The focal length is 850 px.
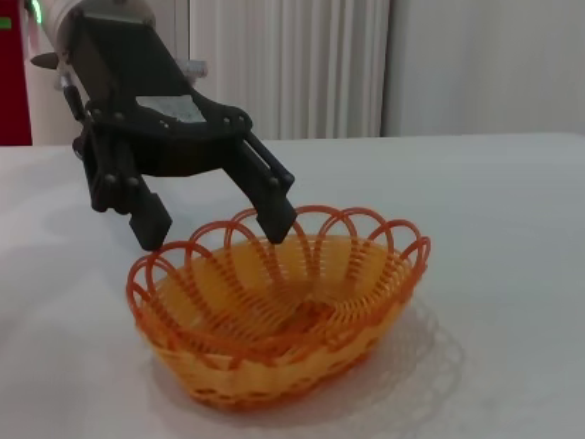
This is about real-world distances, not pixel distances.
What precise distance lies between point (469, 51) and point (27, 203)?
0.918m

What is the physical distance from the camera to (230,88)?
5.954 feet

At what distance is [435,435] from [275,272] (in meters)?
0.153

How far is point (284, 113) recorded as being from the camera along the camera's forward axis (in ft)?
5.955

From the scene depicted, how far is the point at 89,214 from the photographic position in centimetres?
60.3

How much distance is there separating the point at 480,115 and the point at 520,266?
82.6 cm

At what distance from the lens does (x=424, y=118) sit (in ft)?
5.282

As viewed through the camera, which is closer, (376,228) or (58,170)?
(376,228)

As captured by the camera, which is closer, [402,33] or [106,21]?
[106,21]

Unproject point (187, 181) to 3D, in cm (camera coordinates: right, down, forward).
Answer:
(-8.3, -3.0, 67.9)

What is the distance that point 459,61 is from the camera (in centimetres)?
141.7

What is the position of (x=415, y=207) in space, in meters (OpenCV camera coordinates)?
(0.091, -0.009, 0.636)

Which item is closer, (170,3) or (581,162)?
(581,162)

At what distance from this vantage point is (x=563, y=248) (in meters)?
0.568

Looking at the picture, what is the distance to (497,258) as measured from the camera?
548 millimetres

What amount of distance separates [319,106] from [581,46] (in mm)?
871

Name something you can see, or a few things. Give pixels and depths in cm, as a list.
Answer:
- basket (295,308): 46.4 cm

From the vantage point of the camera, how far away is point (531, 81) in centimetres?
112.9
